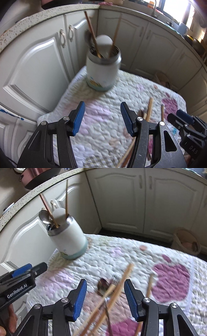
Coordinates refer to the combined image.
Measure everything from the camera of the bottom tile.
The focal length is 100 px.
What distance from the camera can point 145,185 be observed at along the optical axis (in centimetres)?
51.9

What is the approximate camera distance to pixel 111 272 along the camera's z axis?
0.253 meters

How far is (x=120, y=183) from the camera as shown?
58.7cm

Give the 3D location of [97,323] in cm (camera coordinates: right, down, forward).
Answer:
(-1.5, 16.6, 18.1)

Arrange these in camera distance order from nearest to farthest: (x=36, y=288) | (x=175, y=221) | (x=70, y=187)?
(x=36, y=288)
(x=70, y=187)
(x=175, y=221)

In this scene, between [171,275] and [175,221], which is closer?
[171,275]

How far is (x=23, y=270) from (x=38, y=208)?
378 millimetres

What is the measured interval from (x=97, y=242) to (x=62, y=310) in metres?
0.281

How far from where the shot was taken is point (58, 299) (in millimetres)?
235

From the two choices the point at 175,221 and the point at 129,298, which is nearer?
the point at 129,298

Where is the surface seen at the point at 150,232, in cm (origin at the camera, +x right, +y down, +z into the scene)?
(45.3, -19.7, 84.2)

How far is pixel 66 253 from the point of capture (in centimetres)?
28.8

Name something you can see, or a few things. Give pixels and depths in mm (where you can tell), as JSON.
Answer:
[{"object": "holder", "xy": [70, 240], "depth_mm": 258}, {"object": "silver metal spoon", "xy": [103, 286], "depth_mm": 223}, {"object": "cloth", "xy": [197, 302]}]

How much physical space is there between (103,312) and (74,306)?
16.0 cm

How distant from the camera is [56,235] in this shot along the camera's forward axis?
0.232 metres

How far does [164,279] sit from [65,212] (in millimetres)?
334

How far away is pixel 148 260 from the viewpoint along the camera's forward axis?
249mm

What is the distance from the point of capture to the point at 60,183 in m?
0.430
